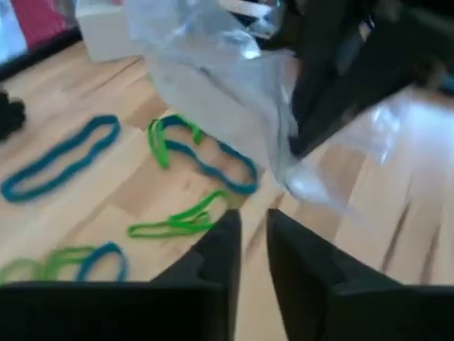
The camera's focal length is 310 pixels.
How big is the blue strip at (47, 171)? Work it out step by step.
True span ≈ 15.5 cm
Opposite edges: (7, 200), (118, 123)
Apparent span = sqrt((118 - 7)^2 + (200 - 123)^2) = 135 px
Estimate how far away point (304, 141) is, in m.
0.145
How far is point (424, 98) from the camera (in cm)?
44.4
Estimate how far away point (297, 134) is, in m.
0.147
